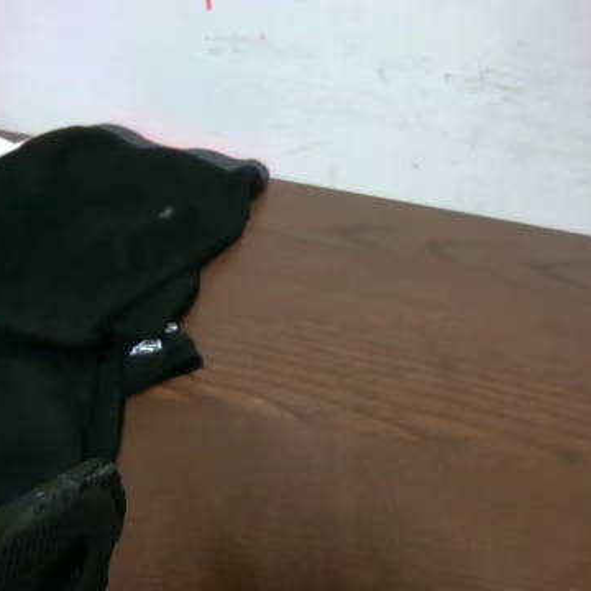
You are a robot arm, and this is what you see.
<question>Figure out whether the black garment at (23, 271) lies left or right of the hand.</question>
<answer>Looks like left.</answer>
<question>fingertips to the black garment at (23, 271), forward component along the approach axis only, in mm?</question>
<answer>Estimated 243 mm.</answer>
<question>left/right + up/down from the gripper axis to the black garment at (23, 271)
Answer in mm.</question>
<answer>It's 228 mm left and 64 mm down.</answer>
